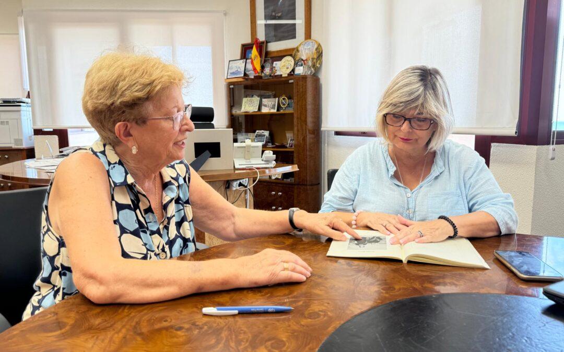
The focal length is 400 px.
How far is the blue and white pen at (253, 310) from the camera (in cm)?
75.0
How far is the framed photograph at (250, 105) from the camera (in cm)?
443.8
